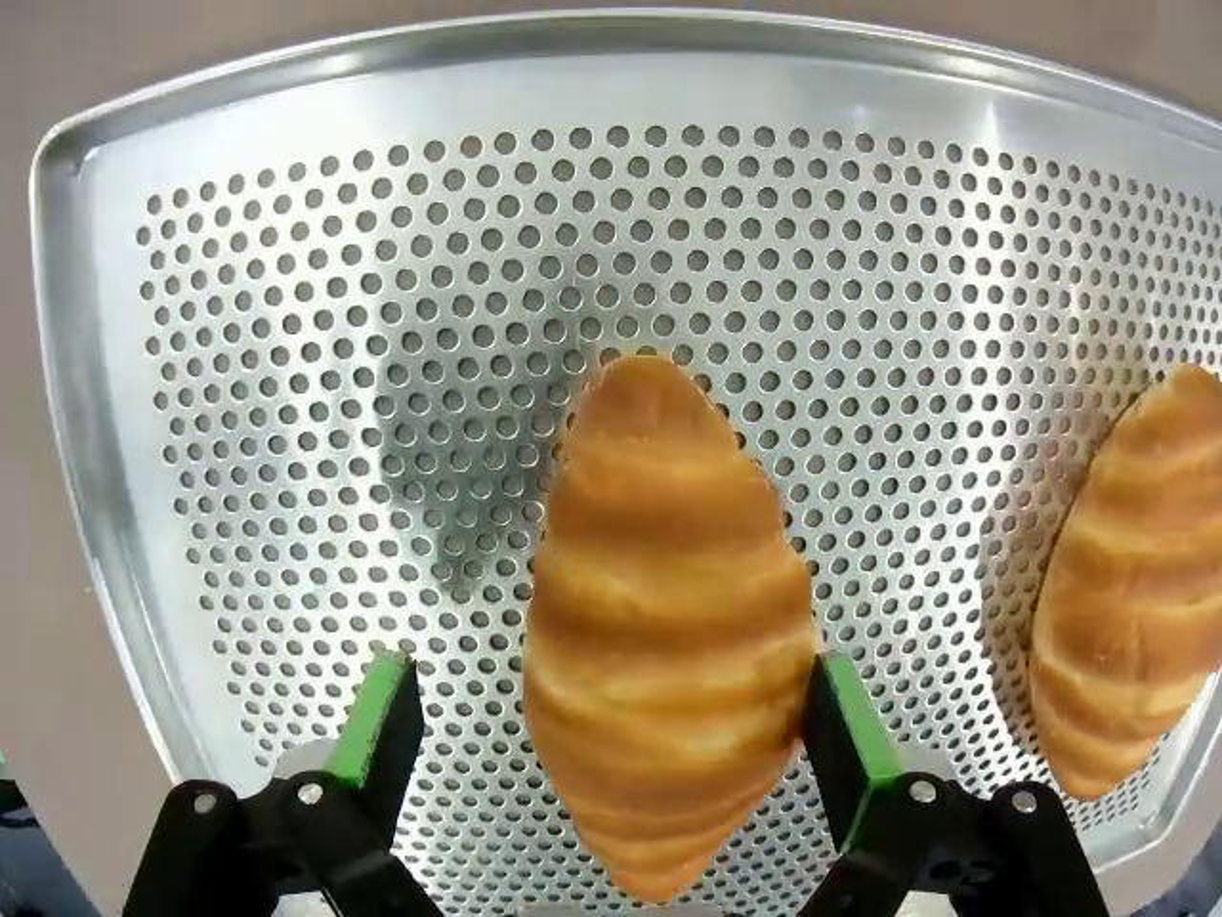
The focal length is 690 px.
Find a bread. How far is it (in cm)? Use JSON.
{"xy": [669, 619], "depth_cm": 12.7}
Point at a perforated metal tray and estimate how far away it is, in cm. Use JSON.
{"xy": [340, 268], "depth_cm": 14.1}
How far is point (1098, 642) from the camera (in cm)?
15.0
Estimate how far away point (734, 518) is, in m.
0.130
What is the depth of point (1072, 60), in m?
0.134
